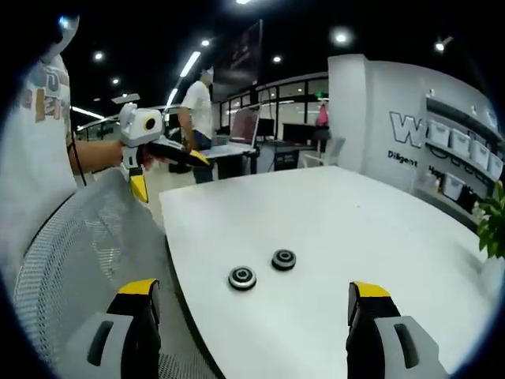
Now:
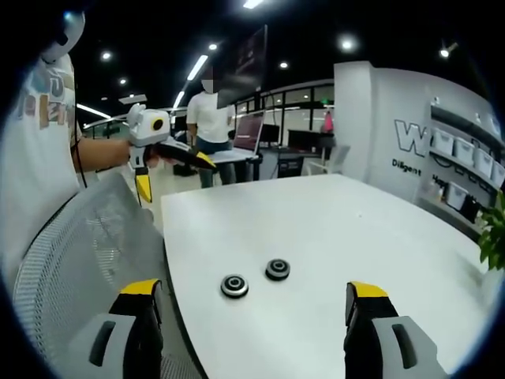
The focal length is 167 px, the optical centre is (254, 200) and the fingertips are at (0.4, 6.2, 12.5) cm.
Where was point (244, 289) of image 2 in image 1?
[252, 281]
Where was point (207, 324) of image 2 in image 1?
[216, 317]
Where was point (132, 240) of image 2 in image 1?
[132, 239]
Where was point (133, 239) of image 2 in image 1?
[133, 238]
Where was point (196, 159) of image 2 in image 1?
[190, 158]
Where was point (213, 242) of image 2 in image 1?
[216, 236]
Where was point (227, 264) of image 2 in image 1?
[233, 257]
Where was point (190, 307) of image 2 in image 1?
[198, 301]
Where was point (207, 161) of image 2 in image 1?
[201, 159]
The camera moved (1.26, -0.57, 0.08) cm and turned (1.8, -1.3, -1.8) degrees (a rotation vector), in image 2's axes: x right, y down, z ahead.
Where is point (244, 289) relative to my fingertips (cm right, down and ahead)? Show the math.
Match in image 1: (252, 281)
Lens distortion: small
Corrected for the turn = (252, 281) rotated by (-1.8, 1.3, 1.8) degrees = (253, 288)
Shift in x = 253 - 244 = 9 px, too small to triangulate
Depth by eye: about 22.6 cm
Right of the camera: about -1.5 cm
Down from the camera: about 13.4 cm
From the fingertips = (right, down, depth) - fingertips = (-1.5, 13.4, 22.6) - (0.4, 6.2, 12.5) = (-1.9, 7.2, 10.1) cm
Between the fingers? no
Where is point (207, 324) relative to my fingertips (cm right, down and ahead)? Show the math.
Match in image 1: (216, 317)
Lens distortion: too large to triangulate
Depth by eye: about 17.8 cm
Right of the camera: about -6.6 cm
Down from the camera: about 17.1 cm
From the fingertips = (right, down, depth) - fingertips = (-6.6, 17.1, 17.8) - (0.4, 6.2, 12.5) = (-7.0, 10.9, 5.3) cm
Between the fingers? no
